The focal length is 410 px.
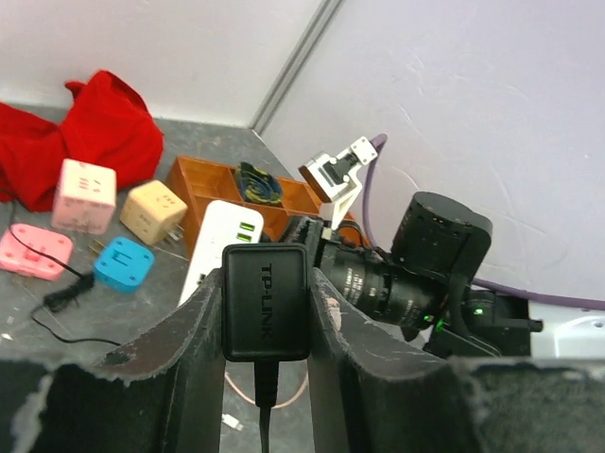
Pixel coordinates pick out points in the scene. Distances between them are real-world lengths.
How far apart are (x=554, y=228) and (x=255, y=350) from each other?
2.119 feet

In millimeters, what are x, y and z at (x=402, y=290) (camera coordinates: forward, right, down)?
(349, 83, 53)

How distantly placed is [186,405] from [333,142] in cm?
81.1

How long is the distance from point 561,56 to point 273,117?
555 millimetres

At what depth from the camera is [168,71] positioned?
2.354 feet

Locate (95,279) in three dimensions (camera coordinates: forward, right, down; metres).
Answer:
(0.441, -0.232, 0.060)

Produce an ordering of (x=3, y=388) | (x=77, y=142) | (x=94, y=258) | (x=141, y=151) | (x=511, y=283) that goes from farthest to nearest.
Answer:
(x=511, y=283) → (x=141, y=151) → (x=77, y=142) → (x=94, y=258) → (x=3, y=388)

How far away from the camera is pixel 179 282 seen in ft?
1.656

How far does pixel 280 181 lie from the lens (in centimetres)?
73.4

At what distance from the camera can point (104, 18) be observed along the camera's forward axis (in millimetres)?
583

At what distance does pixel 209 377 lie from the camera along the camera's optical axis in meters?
0.106

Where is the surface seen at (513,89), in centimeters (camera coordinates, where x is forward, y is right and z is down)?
(64.8, 32.2, -21.1)

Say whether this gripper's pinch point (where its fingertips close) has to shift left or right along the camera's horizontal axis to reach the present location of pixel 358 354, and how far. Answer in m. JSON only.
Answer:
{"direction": "right", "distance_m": 0.023}

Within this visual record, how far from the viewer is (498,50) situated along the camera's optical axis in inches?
25.78

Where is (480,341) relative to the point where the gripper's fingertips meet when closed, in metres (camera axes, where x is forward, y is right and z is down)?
(0.179, 0.151, 0.071)

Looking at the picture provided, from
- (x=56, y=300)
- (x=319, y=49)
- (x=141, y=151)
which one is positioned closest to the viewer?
(x=56, y=300)

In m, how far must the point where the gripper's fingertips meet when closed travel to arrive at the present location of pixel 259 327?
0.033

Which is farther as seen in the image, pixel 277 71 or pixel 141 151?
pixel 277 71

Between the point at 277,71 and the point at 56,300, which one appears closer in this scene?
the point at 56,300

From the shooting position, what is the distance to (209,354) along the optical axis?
10.4cm

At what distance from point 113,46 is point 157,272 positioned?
1.255 ft

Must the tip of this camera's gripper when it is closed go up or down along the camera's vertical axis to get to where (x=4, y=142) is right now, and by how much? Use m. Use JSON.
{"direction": "up", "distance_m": 0.113}

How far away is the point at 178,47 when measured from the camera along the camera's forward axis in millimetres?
694

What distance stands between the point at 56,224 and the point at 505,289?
473 millimetres

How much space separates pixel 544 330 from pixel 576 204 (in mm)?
382

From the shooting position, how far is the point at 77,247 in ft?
1.493

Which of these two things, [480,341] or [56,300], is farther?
[56,300]
